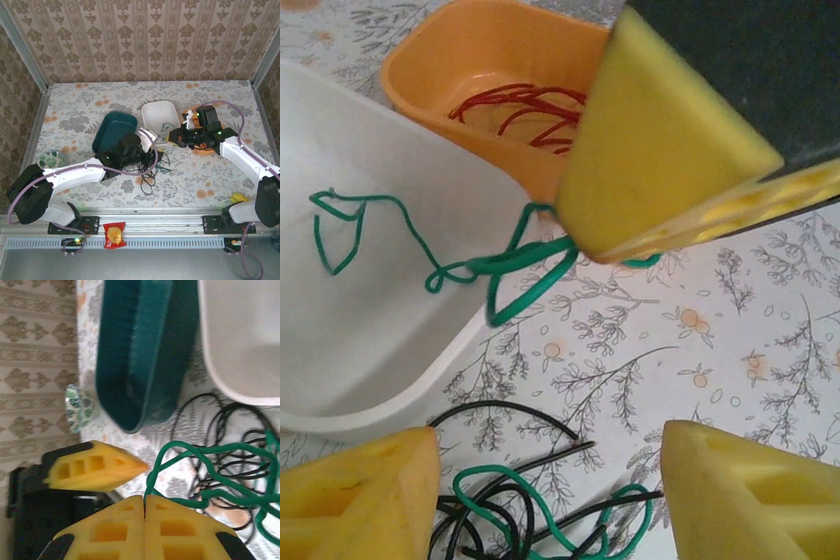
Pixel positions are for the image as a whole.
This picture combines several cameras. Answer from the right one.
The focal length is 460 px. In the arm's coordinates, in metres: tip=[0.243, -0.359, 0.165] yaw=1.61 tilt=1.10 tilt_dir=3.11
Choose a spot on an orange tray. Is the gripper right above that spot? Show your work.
Orange tray: at (438, 48)
Spot straight below the gripper: (508, 537)
Gap right in the picture ≈ -0.068 m
Gap up in the picture ≈ 0.322 m
Picture right, in the arm's axes = (cos(yaw), sin(yaw)) = (cos(1.61), sin(1.61)) = (-0.039, 0.999)
Picture up, in the arm's axes = (-sin(yaw), cos(yaw)) = (-0.999, -0.039)
Move = gap right × picture right + gap up × picture up = -0.068 × (-0.039, 0.999) + 0.322 × (-0.999, -0.039) = (-0.319, -0.080) m
Goal = tip + move = (0.243, -0.359) + (-0.319, -0.080) = (-0.076, -0.439) m
Length of the move = √((-0.319)² + (-0.080)²) = 0.329 m
Lined up (within 0.02 m)? 0.329 ≥ 0.02, so no
